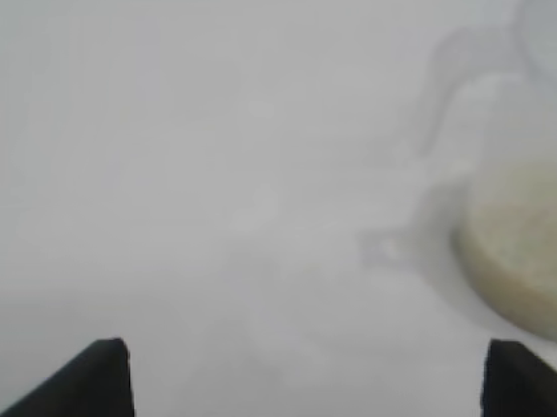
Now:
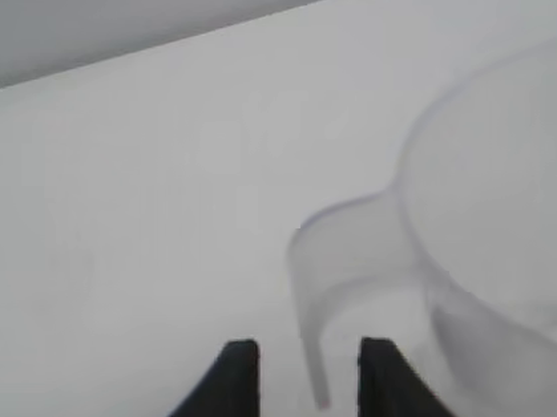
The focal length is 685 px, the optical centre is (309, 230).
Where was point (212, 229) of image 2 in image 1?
[321, 80]
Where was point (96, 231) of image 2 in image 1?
[218, 60]
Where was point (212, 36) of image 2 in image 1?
out of view
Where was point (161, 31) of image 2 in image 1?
out of view
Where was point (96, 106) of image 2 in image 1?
out of view
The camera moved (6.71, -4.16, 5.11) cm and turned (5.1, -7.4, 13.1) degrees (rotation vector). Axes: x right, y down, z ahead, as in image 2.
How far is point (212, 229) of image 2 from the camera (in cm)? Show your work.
In image 1: (321, 80)
Lens distortion: small
Without the rotation = (321, 80) rotated by (-5.1, 7.4, -13.1) degrees = (381, 133)
Shift in x = 381 − 212 = 169 px
Pixels from centre = 381 − 309 = 72 px
Depth = (focal length × move right − pixels from centre × move ahead) / shift = (685 × 6.71 − 72 × 5.11) / 169 = (4596.35 − 367.92) / 169 = 4228.43 / 169 = 25.0 cm
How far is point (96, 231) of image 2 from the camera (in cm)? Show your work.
In image 1: (218, 60)
Lens distortion: small
Without the rotation = (218, 60) rotated by (-5.1, 7.4, -13.1) degrees = (279, 139)
Shift in x = 279 − 96 = 183 px
Pixels from centre = 279 − 309 = -30 px
Depth = (focal length × move right − pixels from centre × move ahead) / shift = (685 × 6.71 − (-30) × 5.11) / 183 = (4596.35 − (-153.3)) / 183 = 4749.65 / 183 = 26.0 cm
